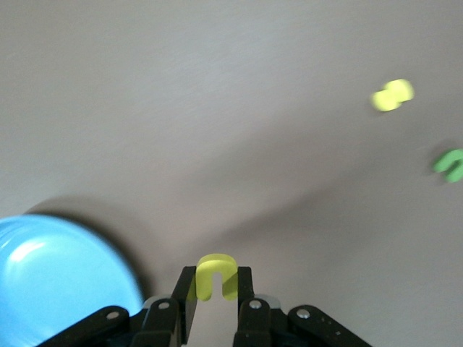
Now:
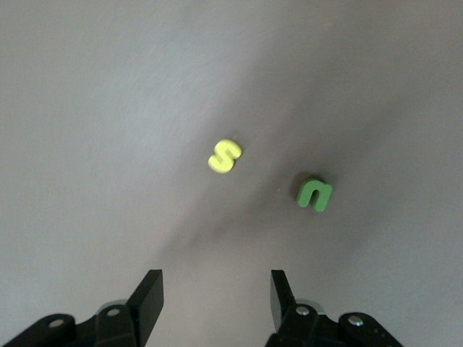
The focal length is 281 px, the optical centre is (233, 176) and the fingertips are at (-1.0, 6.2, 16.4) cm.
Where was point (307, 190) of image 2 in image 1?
[450, 157]
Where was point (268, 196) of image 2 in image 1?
[409, 149]
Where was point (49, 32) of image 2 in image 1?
out of view
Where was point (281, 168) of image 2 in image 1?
[436, 128]
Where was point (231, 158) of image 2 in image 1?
[397, 100]
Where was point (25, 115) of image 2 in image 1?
out of view
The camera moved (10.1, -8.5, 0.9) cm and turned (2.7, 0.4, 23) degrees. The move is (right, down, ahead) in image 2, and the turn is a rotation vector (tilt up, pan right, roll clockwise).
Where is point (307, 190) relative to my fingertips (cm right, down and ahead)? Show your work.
In image 1: (450, 157)
Lens distortion: small
Corrected for the turn = (450, 157) rotated by (-2.7, -0.4, -23) degrees = (423, 88)
Shift in x = 423 - 307 = 116 px
Pixels from centre = 423 - 233 = 190 px
Depth = (focal length * move right - pixels from centre * move ahead) / shift = (281 * 10.1 - 190 * 0.9) / 116 = (2838.1 - 171) / 116 = 2667.1 / 116 = 23.0 cm
Right of the camera = (x - centre x) * depth / focal length = (307 - 233) * 23.0 / 281 = 6.1 cm
Down from the camera = (y - centre y) * depth / focal length = (190 - 176) * 23.0 / 281 = 1.1 cm
From the fingertips = (right, down, depth) - fingertips = (6.1, 1.1, 23.0) - (-1.0, 6.2, 16.4) = (7.1, -5.1, 6.6) cm
Would the fingertips close on that exact spot? no
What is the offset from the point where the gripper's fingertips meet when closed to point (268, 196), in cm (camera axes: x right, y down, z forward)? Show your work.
In image 1: (409, 149)
Lens distortion: small
Corrected for the turn = (409, 149) rotated by (-2.7, -0.4, -23) degrees = (383, 97)
Shift in x = 383 - 268 = 115 px
Pixels from centre = 383 - 233 = 150 px
Depth = (focal length * move right - pixels from centre * move ahead) / shift = (281 * 10.1 - 150 * 0.9) / 115 = (2838.1 - 135) / 115 = 2703.1 / 115 = 23.5 cm
Right of the camera = (x - centre x) * depth / focal length = (268 - 233) * 23.5 / 281 = 2.9 cm
Down from the camera = (y - centre y) * depth / focal length = (196 - 176) * 23.5 / 281 = 1.7 cm
From the fingertips = (right, down, depth) - fingertips = (2.9, 1.7, 23.5) - (-1.0, 6.2, 16.4) = (3.9, -4.5, 7.1) cm
Would the fingertips close on that exact spot? no
